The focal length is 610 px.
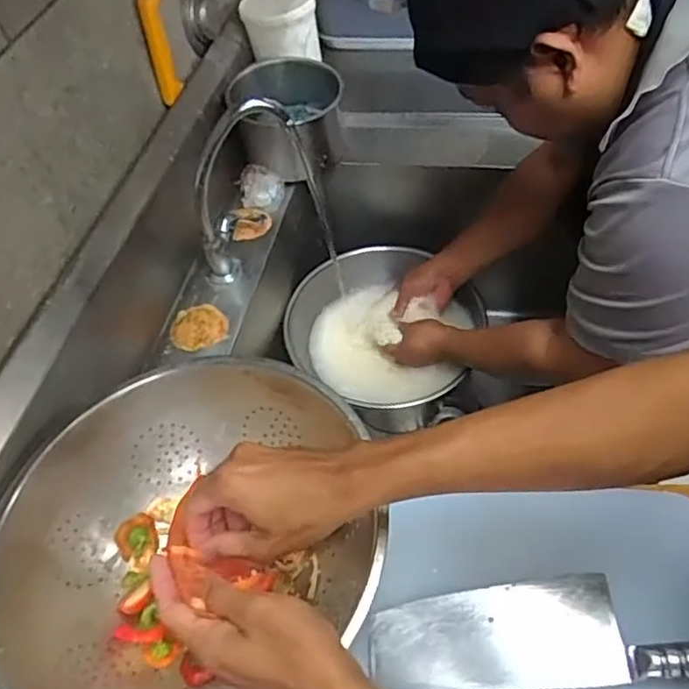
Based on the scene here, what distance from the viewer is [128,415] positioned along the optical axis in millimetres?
625

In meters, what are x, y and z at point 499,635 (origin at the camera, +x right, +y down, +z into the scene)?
(0.134, 0.248, 0.522)

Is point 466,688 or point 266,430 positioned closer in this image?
point 466,688

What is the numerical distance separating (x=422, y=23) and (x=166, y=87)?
42.9 cm

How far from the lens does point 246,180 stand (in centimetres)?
94.0

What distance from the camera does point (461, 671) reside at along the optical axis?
0.51 metres

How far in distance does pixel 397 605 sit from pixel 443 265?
21.56 inches

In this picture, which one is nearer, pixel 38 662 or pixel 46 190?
pixel 38 662

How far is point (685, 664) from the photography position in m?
0.47

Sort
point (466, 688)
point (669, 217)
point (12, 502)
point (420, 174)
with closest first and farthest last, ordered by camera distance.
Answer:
point (669, 217)
point (466, 688)
point (12, 502)
point (420, 174)

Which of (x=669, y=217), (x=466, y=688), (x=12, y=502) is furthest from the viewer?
(x=12, y=502)

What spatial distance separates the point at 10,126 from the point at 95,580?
43.8cm

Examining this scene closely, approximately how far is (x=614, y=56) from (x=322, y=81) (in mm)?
588

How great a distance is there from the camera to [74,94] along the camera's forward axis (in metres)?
0.68

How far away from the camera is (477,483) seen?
0.40 m

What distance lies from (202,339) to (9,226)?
0.26 m

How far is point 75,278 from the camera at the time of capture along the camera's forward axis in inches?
26.52

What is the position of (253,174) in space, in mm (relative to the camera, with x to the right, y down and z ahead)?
(-136, -260, 939)

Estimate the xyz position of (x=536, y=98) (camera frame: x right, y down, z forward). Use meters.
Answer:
(0.175, -0.224, 0.536)

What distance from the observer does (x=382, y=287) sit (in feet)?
3.56

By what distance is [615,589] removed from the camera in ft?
1.75

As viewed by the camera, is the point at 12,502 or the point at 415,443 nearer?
the point at 415,443

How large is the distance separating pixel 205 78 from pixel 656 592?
874 mm
